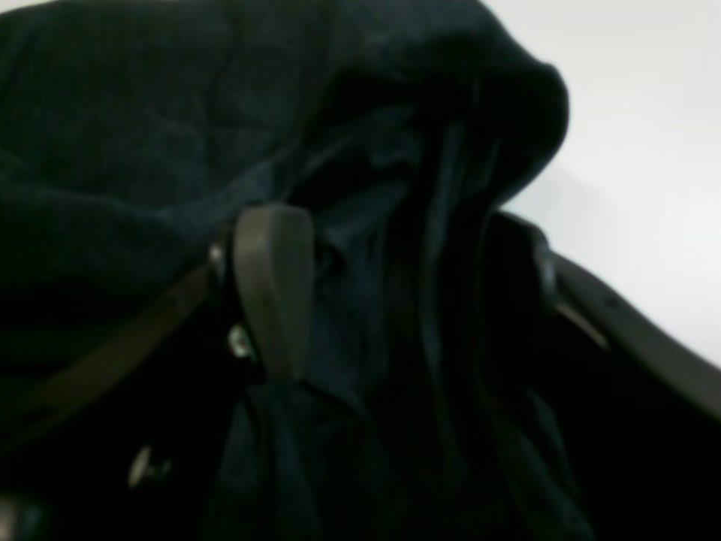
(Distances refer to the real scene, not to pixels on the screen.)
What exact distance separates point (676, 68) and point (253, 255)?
13.1cm

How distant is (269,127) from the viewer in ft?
0.400

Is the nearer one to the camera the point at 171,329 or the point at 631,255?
the point at 171,329

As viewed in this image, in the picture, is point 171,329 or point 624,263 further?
point 624,263

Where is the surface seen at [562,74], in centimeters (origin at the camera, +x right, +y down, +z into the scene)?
(6.1, -5.9, 11.8)

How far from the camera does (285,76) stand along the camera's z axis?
0.122 m

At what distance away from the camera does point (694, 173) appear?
0.367 feet

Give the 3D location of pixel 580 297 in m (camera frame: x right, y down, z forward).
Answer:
(0.041, 0.005, 0.072)

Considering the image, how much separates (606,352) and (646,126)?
0.088 meters

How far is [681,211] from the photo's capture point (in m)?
0.113

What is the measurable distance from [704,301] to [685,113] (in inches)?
2.20

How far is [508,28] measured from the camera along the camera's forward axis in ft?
0.401

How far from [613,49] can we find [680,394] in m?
0.111

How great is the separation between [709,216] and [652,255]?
0.020m

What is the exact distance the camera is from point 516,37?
12.2 cm

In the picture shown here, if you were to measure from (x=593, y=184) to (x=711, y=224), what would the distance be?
35 millimetres

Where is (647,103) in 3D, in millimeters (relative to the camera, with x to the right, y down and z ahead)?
(85, -50, 115)

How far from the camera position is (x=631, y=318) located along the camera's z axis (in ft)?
0.218

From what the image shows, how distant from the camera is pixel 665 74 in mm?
114

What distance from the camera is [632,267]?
4.52 inches

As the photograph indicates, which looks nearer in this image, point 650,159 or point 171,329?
point 171,329
